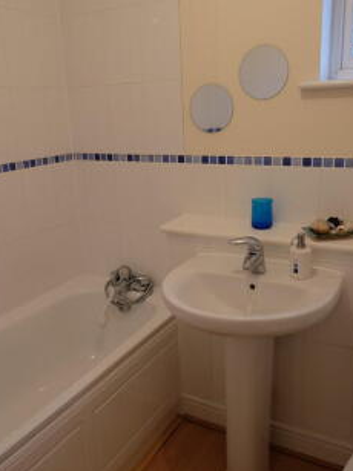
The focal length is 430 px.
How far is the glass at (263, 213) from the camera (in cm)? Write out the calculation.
Endpoints: (262, 197), (262, 230)
Physical size ≈ 13.4 cm
Apparent size = 230 − 197 = 33 px
Distance = focal length × physical size / apparent size = 430 × 13.4 / 33 = 174.6 cm
